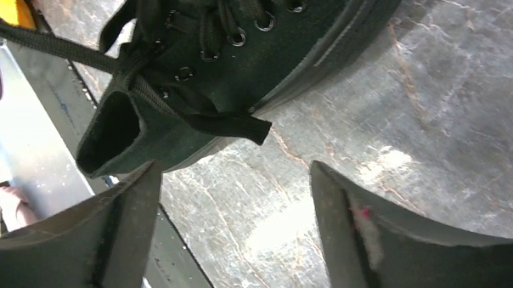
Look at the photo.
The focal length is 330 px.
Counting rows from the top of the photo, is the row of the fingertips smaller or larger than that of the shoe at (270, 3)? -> Larger
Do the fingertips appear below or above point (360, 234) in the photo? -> Above
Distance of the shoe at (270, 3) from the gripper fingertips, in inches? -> Roughly 2.8 inches
